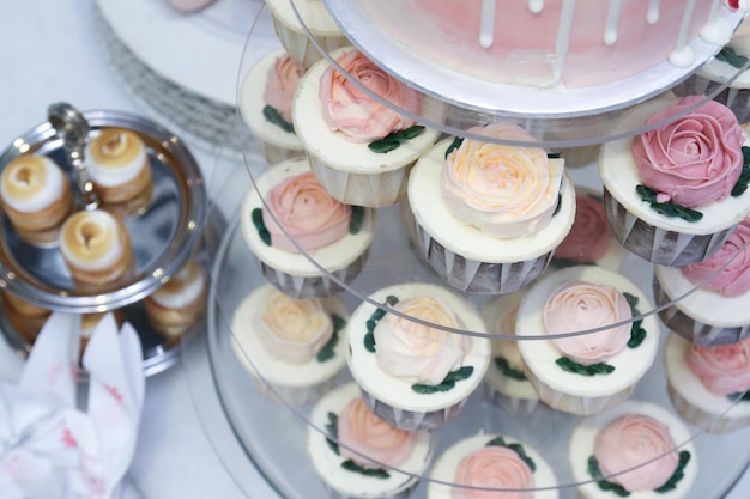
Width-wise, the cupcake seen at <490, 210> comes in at 0.069 meters.
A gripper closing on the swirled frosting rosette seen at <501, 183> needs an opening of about 0.051 meters.
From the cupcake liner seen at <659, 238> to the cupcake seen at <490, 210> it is 0.091 meters.
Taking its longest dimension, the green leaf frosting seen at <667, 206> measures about 0.031 meters.
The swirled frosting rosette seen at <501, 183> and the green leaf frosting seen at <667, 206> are 0.079 meters apart.
